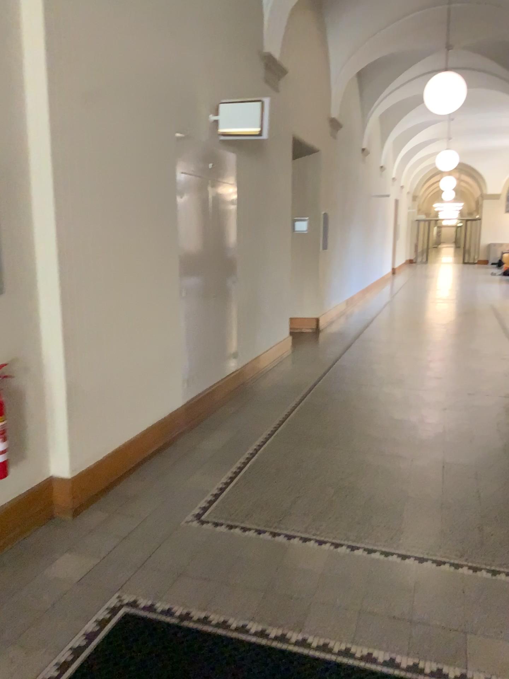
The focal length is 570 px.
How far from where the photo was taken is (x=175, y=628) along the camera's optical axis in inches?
87.1

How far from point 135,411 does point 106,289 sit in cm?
87

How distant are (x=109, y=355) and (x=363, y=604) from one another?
1951mm

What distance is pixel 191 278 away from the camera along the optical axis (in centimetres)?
434

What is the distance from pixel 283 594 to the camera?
239cm

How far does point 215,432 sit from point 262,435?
377 millimetres

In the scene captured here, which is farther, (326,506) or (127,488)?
(127,488)

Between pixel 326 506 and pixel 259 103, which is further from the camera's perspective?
pixel 259 103

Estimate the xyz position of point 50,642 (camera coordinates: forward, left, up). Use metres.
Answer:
(2.12, 0.76, -1.16)

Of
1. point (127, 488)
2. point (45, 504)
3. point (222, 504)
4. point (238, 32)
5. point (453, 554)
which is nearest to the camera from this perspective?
point (453, 554)

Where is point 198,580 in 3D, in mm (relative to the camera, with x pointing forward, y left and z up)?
(2482, 239, -1088)

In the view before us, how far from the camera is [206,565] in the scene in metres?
2.60

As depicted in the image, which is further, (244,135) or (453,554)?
(244,135)

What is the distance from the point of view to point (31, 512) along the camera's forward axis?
2898 mm

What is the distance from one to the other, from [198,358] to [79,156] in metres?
2.02

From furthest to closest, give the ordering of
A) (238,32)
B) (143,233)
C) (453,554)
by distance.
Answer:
(238,32)
(143,233)
(453,554)

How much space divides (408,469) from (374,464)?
8.8 inches

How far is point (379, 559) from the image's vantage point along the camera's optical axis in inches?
105

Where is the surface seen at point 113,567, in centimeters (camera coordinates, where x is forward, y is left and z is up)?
(258, 63, -107)

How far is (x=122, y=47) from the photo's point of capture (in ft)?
10.7

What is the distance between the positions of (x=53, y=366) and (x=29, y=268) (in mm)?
531

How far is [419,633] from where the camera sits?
2.16 meters

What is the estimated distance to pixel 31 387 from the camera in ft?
9.32
